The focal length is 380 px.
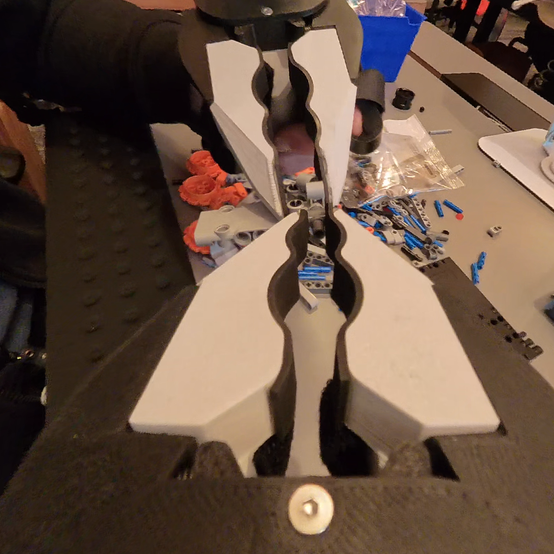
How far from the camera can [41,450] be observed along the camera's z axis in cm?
6.6

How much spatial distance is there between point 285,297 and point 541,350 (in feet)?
0.884

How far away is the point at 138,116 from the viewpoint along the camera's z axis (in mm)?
371

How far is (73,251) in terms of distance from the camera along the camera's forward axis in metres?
0.303

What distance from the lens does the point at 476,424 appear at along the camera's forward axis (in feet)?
0.206

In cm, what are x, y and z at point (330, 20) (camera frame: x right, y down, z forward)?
(2.9, -13.4, 18.4)

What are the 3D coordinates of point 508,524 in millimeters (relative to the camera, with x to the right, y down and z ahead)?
(30, 31, 48)

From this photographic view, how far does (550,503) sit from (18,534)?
0.073m

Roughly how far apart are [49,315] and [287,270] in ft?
0.750

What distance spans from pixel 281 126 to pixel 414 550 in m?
0.213

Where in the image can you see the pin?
(319, 228)

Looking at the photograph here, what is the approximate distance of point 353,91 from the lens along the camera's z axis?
6.54 inches

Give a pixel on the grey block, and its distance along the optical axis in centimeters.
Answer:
(314,188), 15.1 centimeters

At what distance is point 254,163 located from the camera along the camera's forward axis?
0.159m

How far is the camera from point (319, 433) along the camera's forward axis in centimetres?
25.4

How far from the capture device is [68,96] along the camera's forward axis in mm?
372
